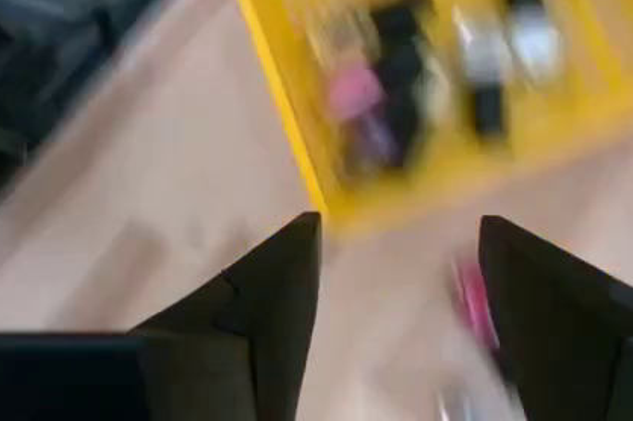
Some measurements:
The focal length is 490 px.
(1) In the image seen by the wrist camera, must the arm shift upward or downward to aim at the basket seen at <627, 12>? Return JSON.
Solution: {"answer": "up"}
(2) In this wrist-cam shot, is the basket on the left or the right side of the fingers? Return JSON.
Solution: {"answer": "right"}
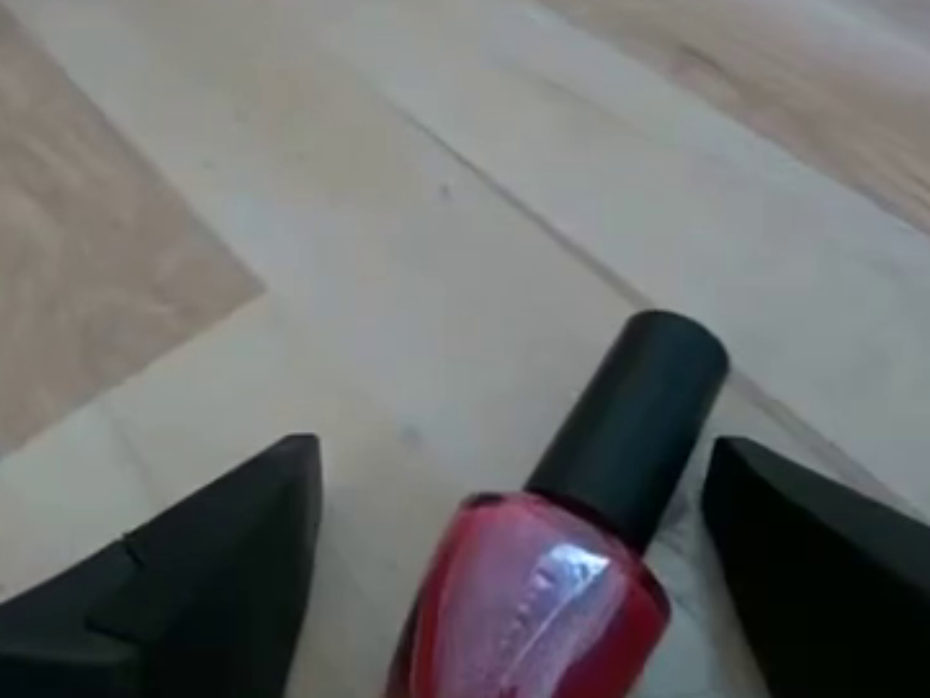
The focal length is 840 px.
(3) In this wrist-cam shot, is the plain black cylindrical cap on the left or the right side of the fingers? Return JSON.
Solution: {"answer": "right"}
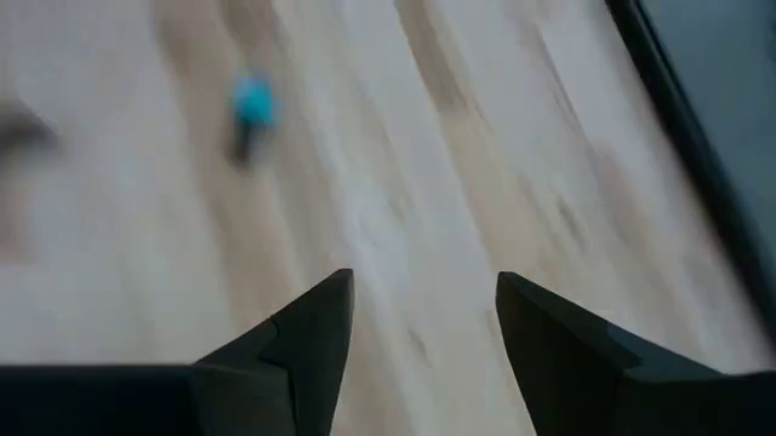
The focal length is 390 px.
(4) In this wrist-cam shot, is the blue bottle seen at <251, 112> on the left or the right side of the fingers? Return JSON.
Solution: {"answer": "left"}
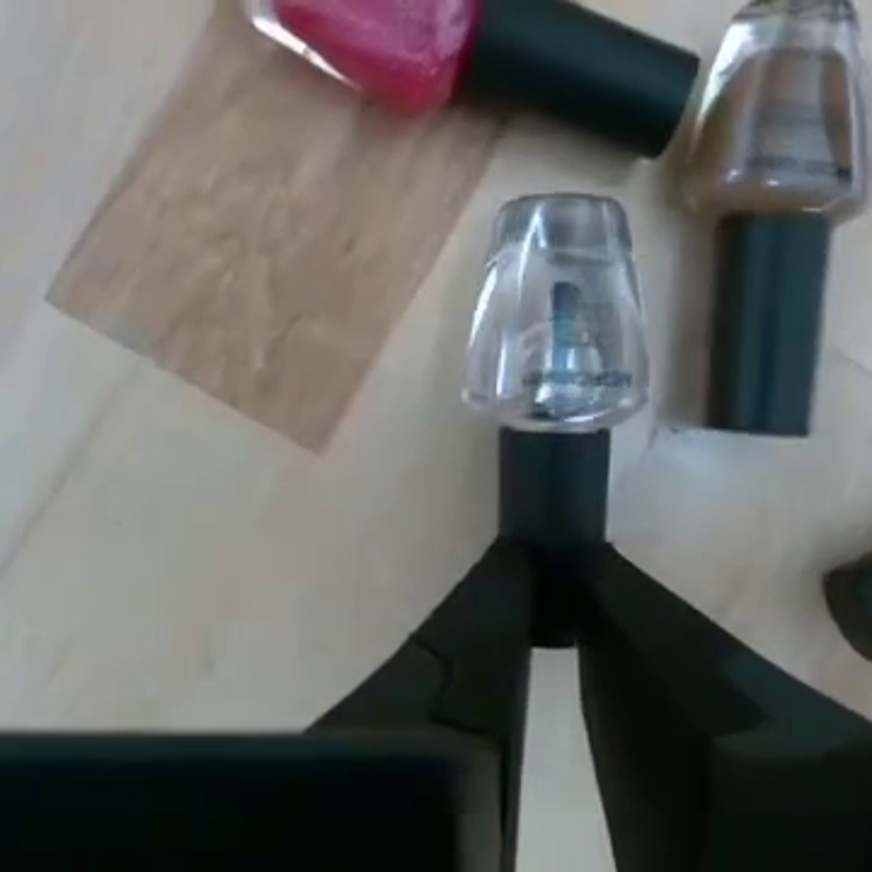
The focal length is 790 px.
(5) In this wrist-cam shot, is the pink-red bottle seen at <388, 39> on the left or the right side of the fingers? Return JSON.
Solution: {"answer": "left"}
